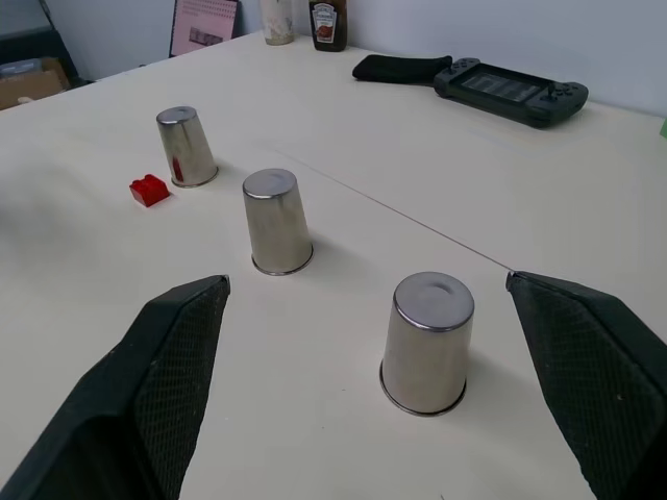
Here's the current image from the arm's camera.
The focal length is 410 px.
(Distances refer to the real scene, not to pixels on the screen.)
The estimated distance from the point at <601, 369> to the point at <336, 440> is 209mm.
Between the point at <422, 414> and the point at <365, 272>, the more distant from the lens is the point at <365, 272>.
The z-distance from the camera to the point at <262, 44> is 892mm.
The scene depth at the point at <336, 440> is 249mm.
As far as I can tell, the point at <601, 369> is 68mm from the camera.
The scene depth at the point at <553, 321> is 84mm.
